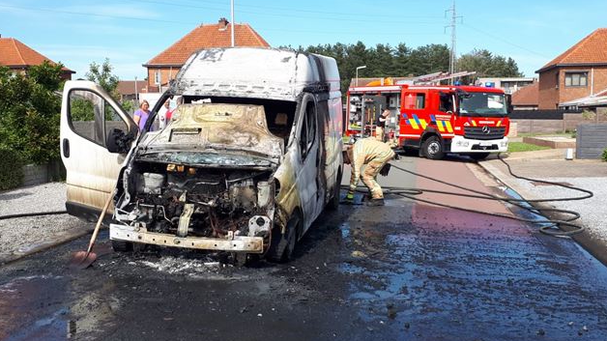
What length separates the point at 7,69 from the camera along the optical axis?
1331 cm

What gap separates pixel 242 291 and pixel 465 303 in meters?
2.09

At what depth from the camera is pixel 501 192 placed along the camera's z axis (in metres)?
14.3

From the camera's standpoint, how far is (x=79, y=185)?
8.08 metres

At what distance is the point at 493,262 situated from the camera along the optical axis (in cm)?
759

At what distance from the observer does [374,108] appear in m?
25.1

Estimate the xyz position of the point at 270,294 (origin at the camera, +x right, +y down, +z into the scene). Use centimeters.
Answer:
(-31, 117, 600)

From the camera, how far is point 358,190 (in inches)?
521

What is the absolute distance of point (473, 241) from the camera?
8.73 meters

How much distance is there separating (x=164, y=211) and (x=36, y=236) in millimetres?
2578

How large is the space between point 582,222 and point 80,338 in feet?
26.7

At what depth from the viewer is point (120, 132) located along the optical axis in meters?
7.80

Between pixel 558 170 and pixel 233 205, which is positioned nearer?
pixel 233 205

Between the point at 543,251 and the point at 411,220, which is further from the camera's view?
the point at 411,220

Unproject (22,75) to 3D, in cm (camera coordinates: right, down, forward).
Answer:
(-590, -199, 1333)

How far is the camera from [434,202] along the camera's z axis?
40.1ft

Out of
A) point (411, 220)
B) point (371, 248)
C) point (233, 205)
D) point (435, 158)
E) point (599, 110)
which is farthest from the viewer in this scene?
point (599, 110)

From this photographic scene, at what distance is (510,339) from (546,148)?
2334cm

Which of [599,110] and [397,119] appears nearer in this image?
[397,119]

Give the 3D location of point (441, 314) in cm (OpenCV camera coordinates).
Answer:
(120, 126, 559)

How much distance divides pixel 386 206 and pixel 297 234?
4.67 meters

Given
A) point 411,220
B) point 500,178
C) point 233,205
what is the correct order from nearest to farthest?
point 233,205 → point 411,220 → point 500,178

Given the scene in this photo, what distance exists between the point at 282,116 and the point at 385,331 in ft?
13.9
